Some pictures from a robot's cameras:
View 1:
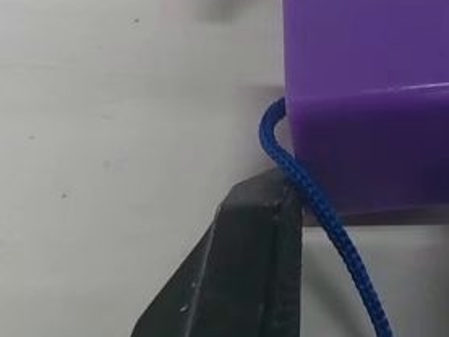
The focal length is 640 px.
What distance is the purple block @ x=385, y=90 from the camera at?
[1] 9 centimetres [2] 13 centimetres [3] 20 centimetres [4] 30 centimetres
1
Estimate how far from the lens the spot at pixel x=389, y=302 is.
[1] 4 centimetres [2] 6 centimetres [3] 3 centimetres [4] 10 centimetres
4
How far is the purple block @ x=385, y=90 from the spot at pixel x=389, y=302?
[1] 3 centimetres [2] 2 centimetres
1
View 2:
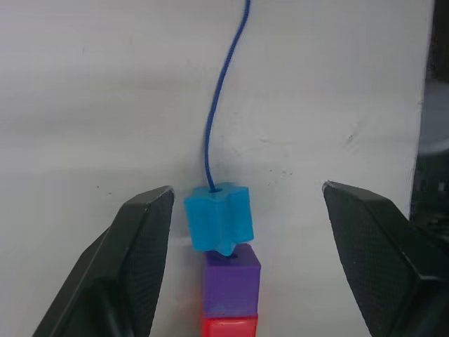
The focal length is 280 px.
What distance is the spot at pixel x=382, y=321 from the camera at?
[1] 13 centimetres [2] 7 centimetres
2
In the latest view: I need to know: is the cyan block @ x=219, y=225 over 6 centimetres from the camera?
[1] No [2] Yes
2
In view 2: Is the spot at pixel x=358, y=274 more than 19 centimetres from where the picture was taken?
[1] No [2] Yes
1
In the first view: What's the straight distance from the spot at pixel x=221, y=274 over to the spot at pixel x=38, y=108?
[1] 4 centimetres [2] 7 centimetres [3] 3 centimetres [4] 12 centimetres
2
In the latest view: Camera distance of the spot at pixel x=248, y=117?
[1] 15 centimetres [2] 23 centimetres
1
